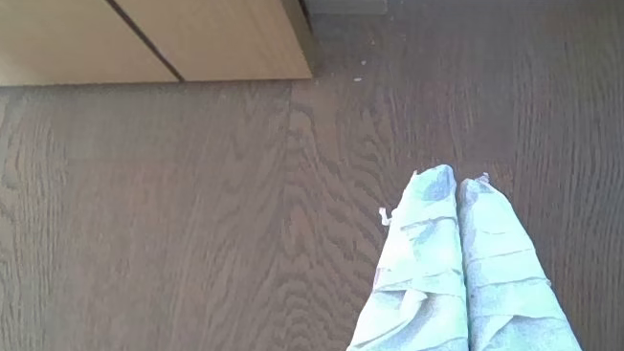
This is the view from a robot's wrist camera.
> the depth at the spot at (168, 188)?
757 mm
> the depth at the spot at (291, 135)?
751 mm
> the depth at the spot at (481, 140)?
711 mm
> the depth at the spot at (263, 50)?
684 mm
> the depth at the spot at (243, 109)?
770 mm
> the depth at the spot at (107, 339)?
720 mm
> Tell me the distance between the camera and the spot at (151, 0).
606 mm
